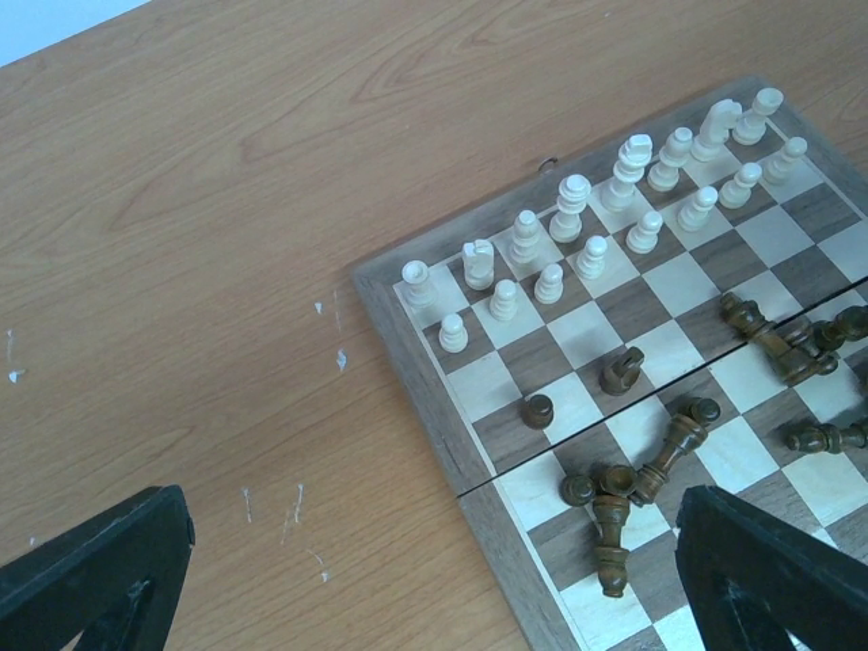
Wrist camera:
> What's the sideways correction so the jaws line up with the board located at (788,251)? Use centimeters.
right 19.6 centimetres
> How far are the pincers' tips from the cream square located at (483,385)? Use centimeters.
about 18.9 centimetres
> In the left-right direction, how far is the dark brown pawn located at (537,412) from the fingers? Use centimeters.
right 5.1 centimetres
